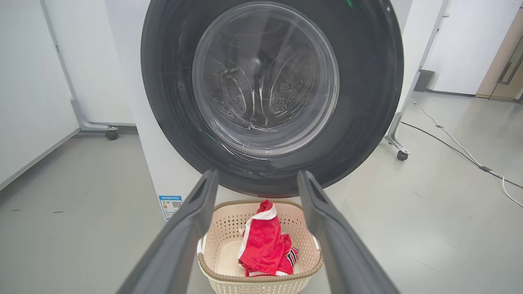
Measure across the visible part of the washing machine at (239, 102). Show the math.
Physical span ≈ 52.7 cm
Edge pixels: (129, 102), (397, 102)
Apparent span = 397 - 129 = 268 px
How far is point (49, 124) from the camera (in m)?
0.88
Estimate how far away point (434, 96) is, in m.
2.74
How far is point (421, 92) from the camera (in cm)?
293.3
